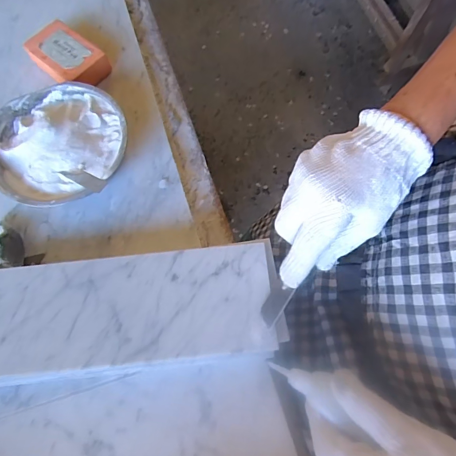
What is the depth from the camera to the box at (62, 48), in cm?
45.2
